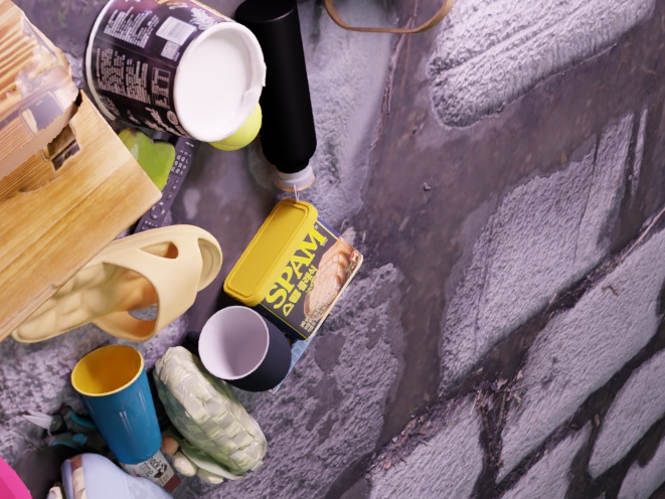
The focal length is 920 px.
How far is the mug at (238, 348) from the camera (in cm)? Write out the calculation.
Edges: (210, 316), (278, 385)
True span ≈ 11.1 cm
Span in the image = √((278 − 210)² + (385 − 316)²) = 97 px
Depth = focal length × true span / span in the image = 920 × 11.1 / 97 = 105.3 cm
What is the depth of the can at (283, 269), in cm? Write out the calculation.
Edges: (311, 205), (244, 305)
True span ≈ 14.3 cm
Span in the image = √((311 − 244)² + (305 − 205)²) = 120 px
Depth = focal length × true span / span in the image = 920 × 14.3 / 120 = 109.6 cm
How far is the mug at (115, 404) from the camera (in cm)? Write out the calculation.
Edges: (95, 349), (156, 453)
True span ≈ 13.1 cm
Span in the image = √((156 − 95)² + (453 − 349)²) = 121 px
Depth = focal length × true span / span in the image = 920 × 13.1 / 121 = 99.6 cm
